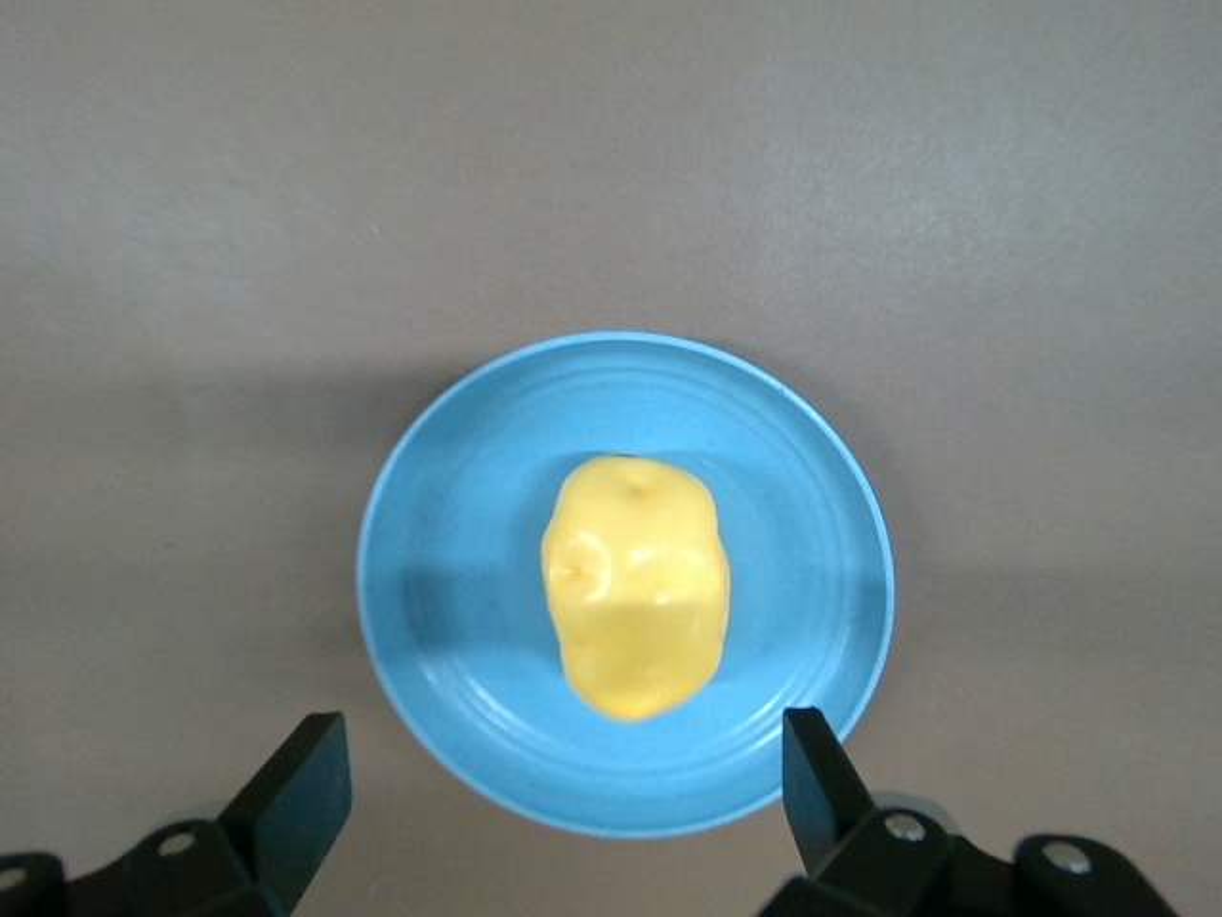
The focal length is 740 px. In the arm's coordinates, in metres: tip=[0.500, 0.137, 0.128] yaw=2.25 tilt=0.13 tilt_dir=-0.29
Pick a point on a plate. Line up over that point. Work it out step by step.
Plate: pixel (442, 554)
Spot straight below the gripper: (604, 603)
Offset right in the picture ≈ -0.070 m
Offset up in the picture ≈ -0.001 m
Picture right, in the arm's axes = (cos(yaw), sin(yaw)) = (cos(2.25), sin(2.25)) = (-0.628, 0.778)
Picture up, in the arm's axes = (-sin(yaw), cos(yaw)) = (-0.778, -0.628)
Move = offset right · picture right + offset up · picture up = -0.070 · (-0.628, 0.778) + (-0.001) · (-0.778, -0.628) = (0.045, -0.054) m
New position = tip + move = (0.500, 0.137) + (0.045, -0.054) = (0.545, 0.083) m
Length of the move = √(0.045² + (-0.054)²) = 0.070 m
Lined up before the move (within 0.02 m)? 0.070 ≥ 0.02, so no
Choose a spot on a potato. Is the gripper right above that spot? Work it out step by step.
Potato: pixel (634, 583)
Spot straight below the gripper: (604, 603)
Offset right in the picture ≈ 0.009 m
Offset up in the picture ≈ 0.007 m
Picture right, in the arm's axes = (cos(yaw), sin(yaw)) = (cos(2.25), sin(2.25)) = (-0.628, 0.778)
Picture up, in the arm's axes = (-sin(yaw), cos(yaw)) = (-0.778, -0.628)
Move = offset right · picture right + offset up · picture up = 0.009 · (-0.628, 0.778) + 0.007 · (-0.778, -0.628) = (-0.011, 0.003) m
New position = tip + move = (0.500, 0.137) + (-0.011, 0.003) = (0.489, 0.140) m
Length of the move = √((-0.011)² + 0.003²) = 0.011 m
Lined up (within 0.02 m)? 0.011 < 0.02, so yes
